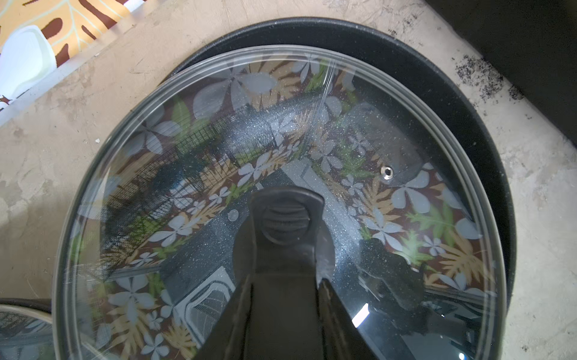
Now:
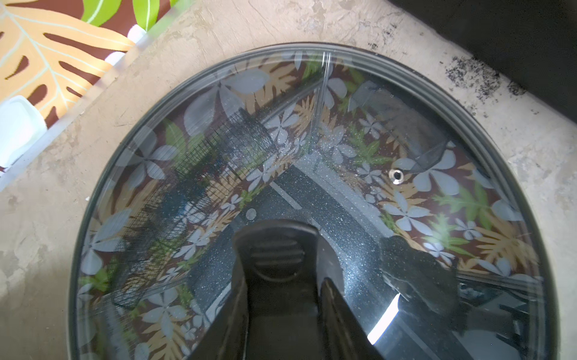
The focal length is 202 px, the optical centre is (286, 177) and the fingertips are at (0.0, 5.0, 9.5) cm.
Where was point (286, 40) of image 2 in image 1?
[310, 12]
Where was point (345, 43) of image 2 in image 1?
[366, 25]
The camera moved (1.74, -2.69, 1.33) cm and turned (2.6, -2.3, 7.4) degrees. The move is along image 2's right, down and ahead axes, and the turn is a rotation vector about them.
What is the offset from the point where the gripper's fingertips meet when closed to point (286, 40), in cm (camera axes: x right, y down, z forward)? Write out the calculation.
Same point in image 1: (310, 12)
Lens distortion: small, but non-square pixels can throw off triangulation
Depth ≈ 25.8 cm
Right of the camera ≈ 0.0 cm
Down from the camera ≈ -16.4 cm
Offset = (right, down, depth) − fingertips = (0.0, -16.4, 25.8) − (0.0, 5.0, 9.5) = (0.0, -21.4, 16.3) cm
If I closed now, would that point be between the fingertips? no
